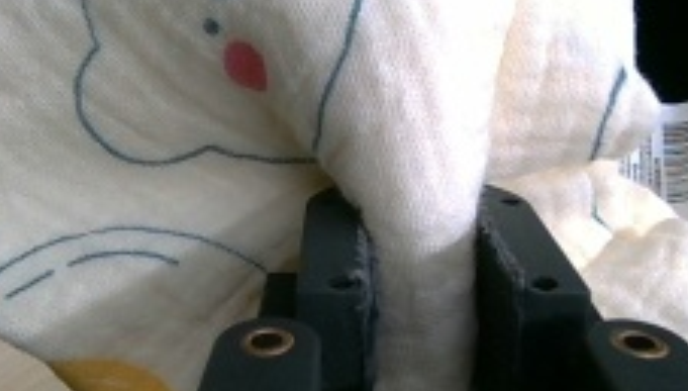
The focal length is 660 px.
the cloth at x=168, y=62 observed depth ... 3.6 in
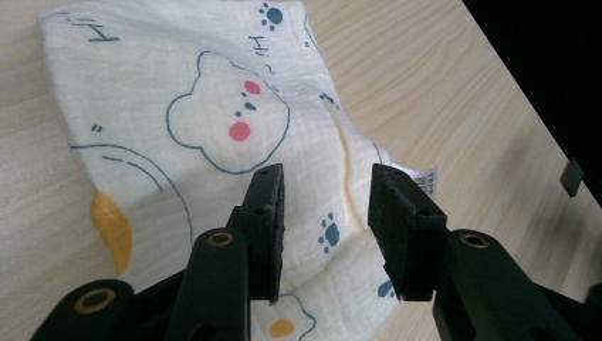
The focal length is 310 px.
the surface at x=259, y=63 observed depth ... 6.7 in
